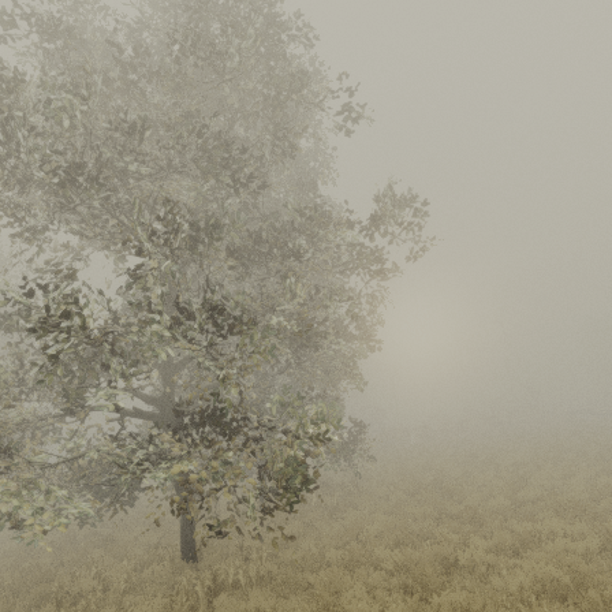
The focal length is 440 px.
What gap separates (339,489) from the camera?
17340mm

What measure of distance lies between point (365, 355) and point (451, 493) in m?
5.72

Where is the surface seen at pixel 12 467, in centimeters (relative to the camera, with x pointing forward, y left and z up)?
(929, 616, -337)

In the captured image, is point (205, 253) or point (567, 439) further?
point (567, 439)

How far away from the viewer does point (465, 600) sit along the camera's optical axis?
22.1 ft

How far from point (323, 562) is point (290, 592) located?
1.85 meters

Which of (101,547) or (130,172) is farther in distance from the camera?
(101,547)

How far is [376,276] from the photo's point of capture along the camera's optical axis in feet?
45.0

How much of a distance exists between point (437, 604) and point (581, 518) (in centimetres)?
536

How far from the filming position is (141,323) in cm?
717

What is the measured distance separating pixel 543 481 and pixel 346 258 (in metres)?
9.68

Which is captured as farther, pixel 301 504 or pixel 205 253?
pixel 301 504

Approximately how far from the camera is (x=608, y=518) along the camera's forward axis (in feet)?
35.0

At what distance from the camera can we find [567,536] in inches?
368

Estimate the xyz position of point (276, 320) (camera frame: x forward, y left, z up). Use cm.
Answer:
(900, 61, -27)

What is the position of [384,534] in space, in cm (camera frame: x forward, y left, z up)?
(1113, -193, -563)

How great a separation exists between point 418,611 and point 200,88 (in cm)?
1284

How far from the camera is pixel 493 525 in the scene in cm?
1133

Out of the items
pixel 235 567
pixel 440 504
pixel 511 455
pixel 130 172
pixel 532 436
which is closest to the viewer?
pixel 130 172

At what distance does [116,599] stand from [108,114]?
389 inches

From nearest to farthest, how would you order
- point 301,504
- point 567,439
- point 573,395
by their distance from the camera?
1. point 301,504
2. point 567,439
3. point 573,395
